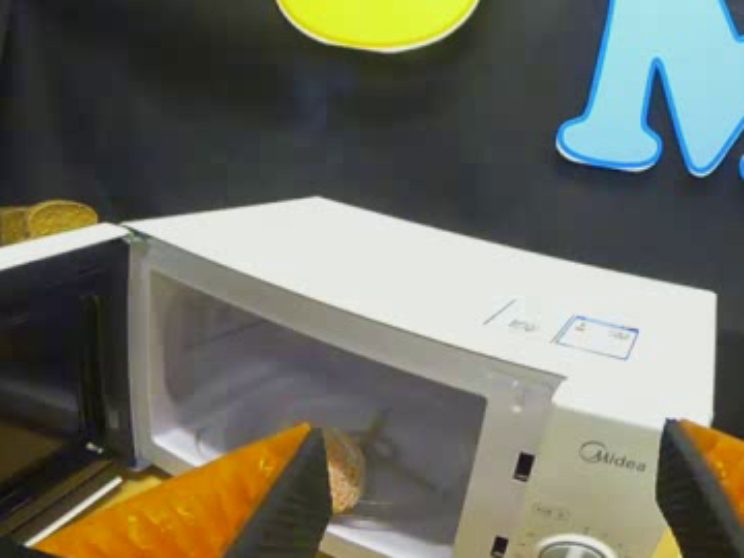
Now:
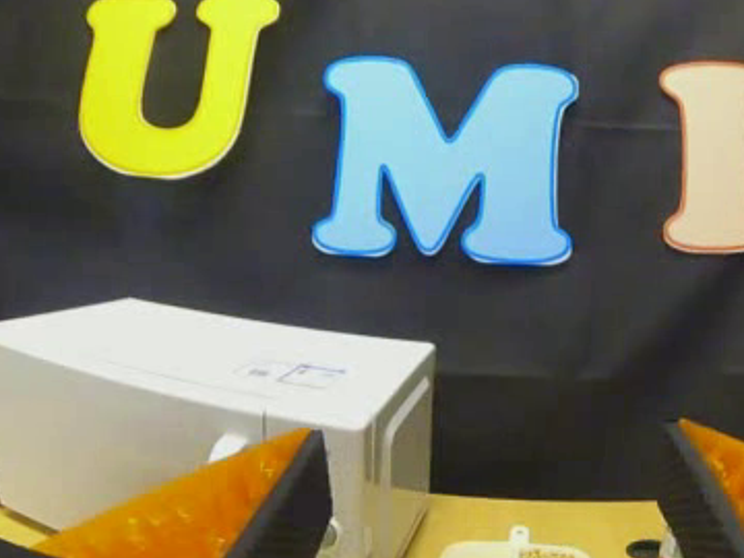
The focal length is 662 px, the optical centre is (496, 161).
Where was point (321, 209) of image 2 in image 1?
[572, 106]
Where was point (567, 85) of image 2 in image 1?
out of view
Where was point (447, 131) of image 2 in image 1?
[738, 26]
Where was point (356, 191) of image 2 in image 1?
[619, 87]
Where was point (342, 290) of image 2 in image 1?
[584, 209]
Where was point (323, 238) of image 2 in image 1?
[570, 142]
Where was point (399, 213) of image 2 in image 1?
[670, 121]
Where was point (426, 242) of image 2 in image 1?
[698, 160]
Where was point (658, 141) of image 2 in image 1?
out of view
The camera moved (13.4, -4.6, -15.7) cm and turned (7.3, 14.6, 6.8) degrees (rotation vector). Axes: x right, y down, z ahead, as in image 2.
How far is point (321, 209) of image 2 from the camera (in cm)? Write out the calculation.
Same point in image 1: (572, 106)
Lens distortion: too large to triangulate
Depth ≈ 87.7 cm
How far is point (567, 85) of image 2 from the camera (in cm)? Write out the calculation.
Same point in image 1: out of view, so can't triangulate
Depth ≈ 91.0 cm
